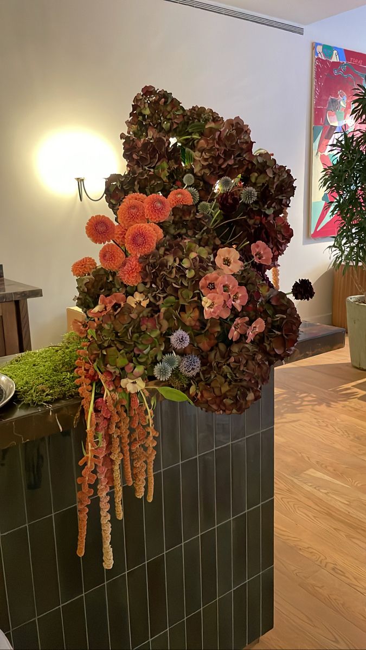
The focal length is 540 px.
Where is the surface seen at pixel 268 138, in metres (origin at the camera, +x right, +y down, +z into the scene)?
(0.78, -1.72, 5.00)

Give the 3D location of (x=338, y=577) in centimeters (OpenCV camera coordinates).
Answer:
(57, 94, 201)

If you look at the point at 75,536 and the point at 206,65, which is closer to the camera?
the point at 75,536

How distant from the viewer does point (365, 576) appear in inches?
79.0

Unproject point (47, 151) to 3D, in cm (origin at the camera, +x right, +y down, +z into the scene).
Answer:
(-94, -121, 378)

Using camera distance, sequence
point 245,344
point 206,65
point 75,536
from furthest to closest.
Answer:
1. point 206,65
2. point 75,536
3. point 245,344

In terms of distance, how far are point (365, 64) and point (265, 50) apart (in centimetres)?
150

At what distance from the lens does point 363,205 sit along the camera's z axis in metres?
4.22

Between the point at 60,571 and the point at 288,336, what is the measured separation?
767 millimetres

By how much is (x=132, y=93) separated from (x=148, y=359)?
144 inches

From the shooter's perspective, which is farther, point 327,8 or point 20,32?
point 327,8

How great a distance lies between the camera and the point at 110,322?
96 cm

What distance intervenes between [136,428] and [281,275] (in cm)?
447

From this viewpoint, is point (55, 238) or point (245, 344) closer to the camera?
point (245, 344)

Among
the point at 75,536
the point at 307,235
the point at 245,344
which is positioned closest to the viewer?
the point at 245,344

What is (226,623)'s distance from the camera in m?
1.61

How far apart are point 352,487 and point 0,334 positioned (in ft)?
6.42

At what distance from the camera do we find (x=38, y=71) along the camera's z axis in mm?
3627

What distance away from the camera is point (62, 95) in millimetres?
3764

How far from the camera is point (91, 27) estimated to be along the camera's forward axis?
149 inches

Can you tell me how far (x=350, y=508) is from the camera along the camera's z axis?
2.44 metres

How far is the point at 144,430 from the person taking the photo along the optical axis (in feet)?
3.83

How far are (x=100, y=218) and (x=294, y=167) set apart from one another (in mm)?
4628
